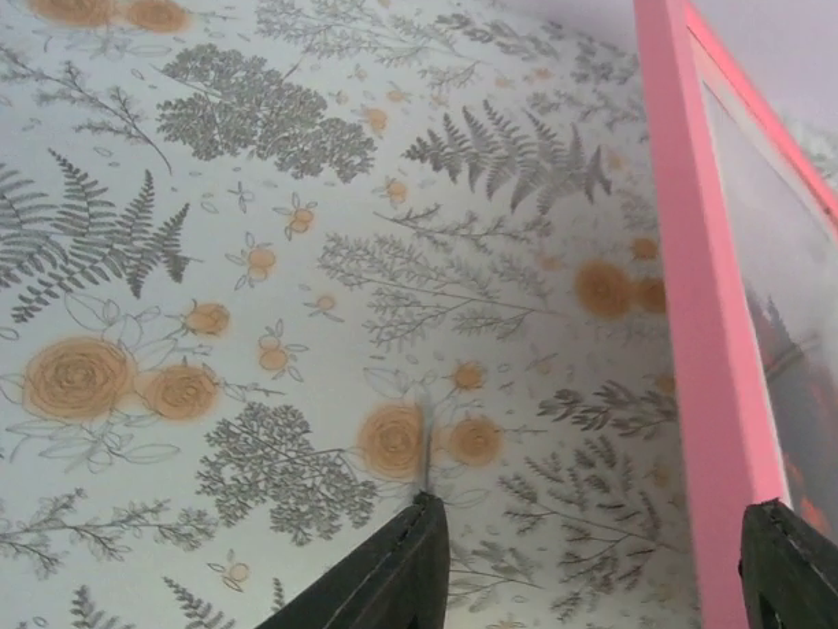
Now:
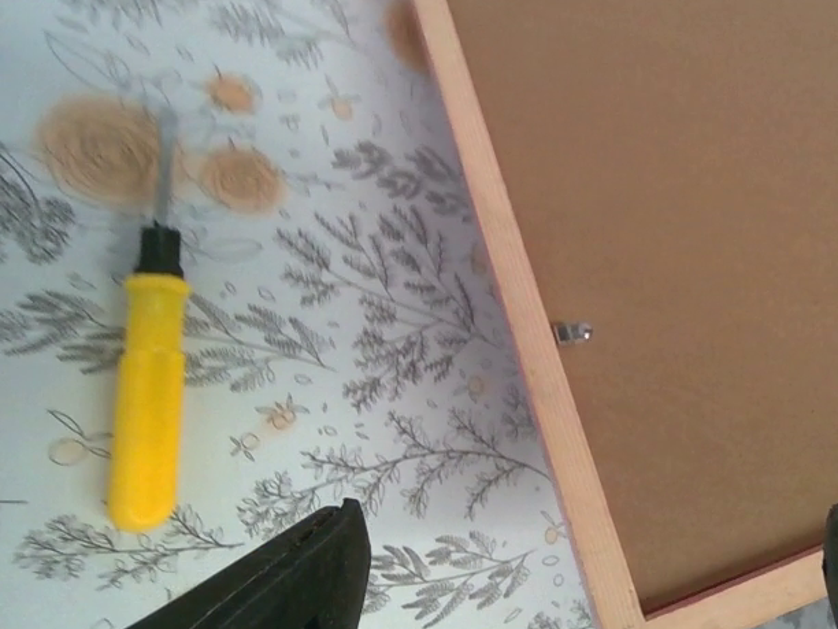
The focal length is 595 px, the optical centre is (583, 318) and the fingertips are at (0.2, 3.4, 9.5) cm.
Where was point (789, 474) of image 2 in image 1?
out of view
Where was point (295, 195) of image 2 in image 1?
[511, 445]
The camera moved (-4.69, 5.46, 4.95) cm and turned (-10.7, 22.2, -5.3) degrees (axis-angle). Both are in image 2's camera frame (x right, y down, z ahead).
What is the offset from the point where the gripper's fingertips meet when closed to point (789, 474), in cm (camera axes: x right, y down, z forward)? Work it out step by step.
Match in image 1: out of view, so can't triangulate
Depth ≈ 23.3 cm
Right of the camera = (x - centre x) × depth / focal length = (789 - 583) × 23.3 / 595 = 8.1 cm
Down from the camera = (y - centre y) × depth / focal length = (474 - 318) × 23.3 / 595 = 6.1 cm
From the fingertips = (right, down, depth) - fingertips = (8.1, 6.1, 23.3) - (0.2, 3.4, 9.5) = (7.9, 2.7, 13.8) cm
Would the fingertips close on that exact spot? no
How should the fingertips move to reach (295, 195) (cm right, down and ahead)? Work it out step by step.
Match in image 1: (511, 445)
Lens distortion: small
Without the rotation = (511, 445) rotated by (10.7, -22.2, 5.3) degrees = (248, 321)
Shift in y = 321 - 195 = 126 px
Pixels from centre = 321 - 318 = 3 px
Depth = (focal length × move down - pixels from centre × move ahead) / shift = (595 × 5.46 - 3 × 4.95) / 126 = (3248.7 - 14.85) / 126 = 3233.85 / 126 = 25.7 cm
Right of the camera ≈ -12.6 cm
Down from the camera ≈ -5.4 cm
From the fingertips = (right, down, depth) - fingertips = (-12.6, -5.4, 25.7) - (0.2, 3.4, 9.5) = (-12.8, -8.8, 16.2) cm
Would the fingertips close on that exact spot? no
